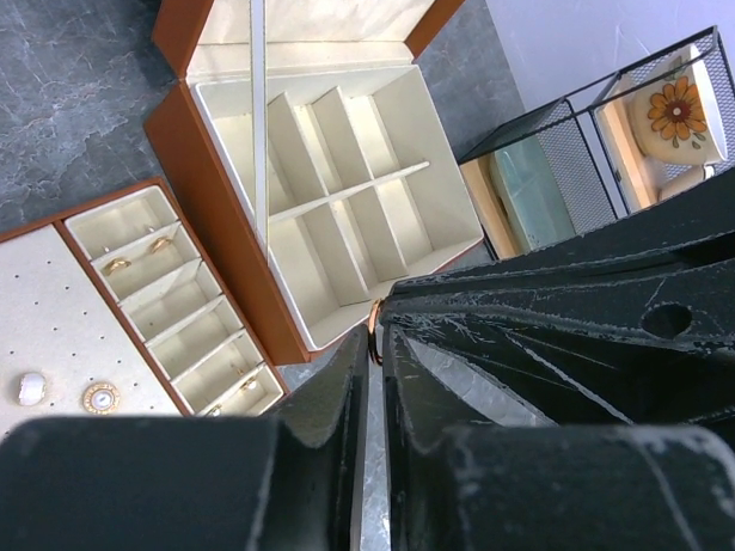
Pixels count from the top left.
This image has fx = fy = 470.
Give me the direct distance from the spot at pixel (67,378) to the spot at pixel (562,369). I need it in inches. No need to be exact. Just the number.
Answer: 9
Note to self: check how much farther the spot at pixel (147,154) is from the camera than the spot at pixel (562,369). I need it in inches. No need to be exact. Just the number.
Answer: 6
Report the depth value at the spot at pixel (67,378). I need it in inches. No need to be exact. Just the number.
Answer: 9
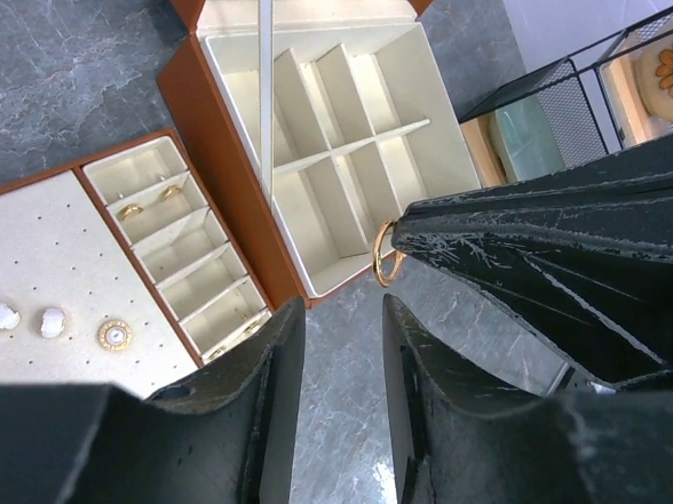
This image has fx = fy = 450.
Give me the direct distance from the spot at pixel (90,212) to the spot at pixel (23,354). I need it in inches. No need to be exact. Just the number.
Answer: 3
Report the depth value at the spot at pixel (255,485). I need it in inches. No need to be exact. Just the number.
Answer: 3
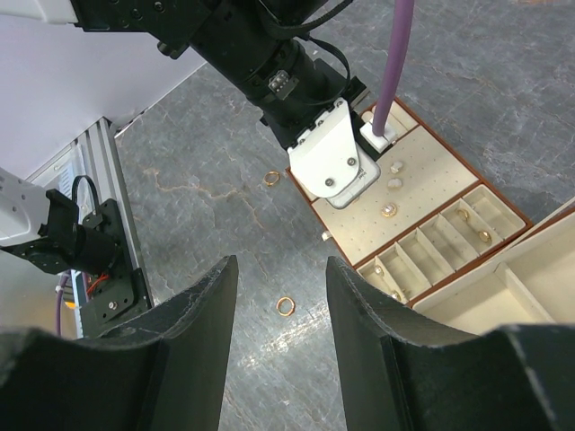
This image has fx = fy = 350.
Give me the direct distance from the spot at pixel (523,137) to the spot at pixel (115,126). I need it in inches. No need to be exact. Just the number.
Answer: 27
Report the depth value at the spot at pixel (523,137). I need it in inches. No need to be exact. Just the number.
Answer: 14
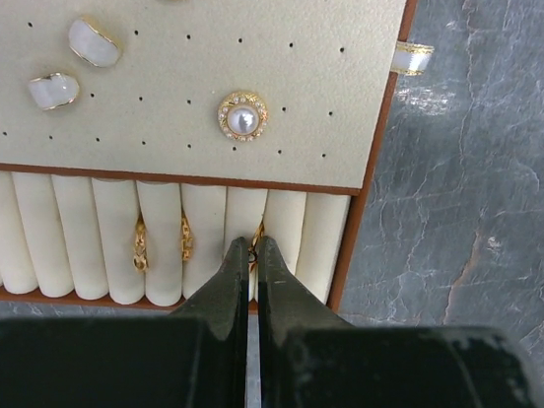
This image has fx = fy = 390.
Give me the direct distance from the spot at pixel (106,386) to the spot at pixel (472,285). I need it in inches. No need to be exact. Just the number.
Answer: 8
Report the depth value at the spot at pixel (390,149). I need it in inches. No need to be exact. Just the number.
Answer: 6
